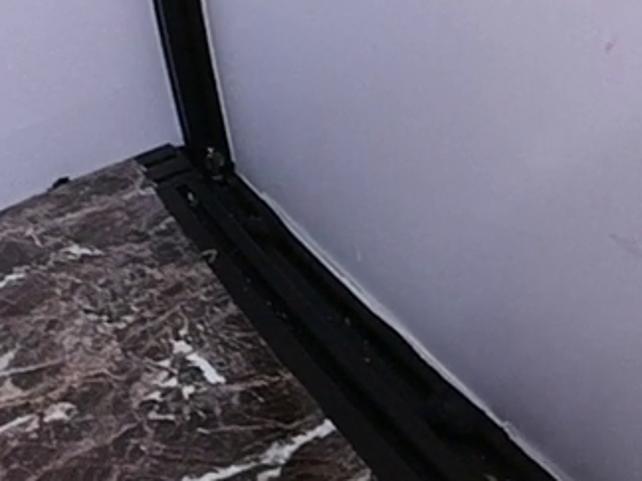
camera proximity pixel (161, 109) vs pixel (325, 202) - Pixel (325, 202)
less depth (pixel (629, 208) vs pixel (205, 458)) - Pixel (629, 208)
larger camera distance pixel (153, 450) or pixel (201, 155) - Pixel (201, 155)
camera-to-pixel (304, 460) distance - 261 mm
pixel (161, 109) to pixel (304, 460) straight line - 334 mm
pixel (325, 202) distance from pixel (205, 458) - 165 mm
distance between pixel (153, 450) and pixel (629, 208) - 209 mm
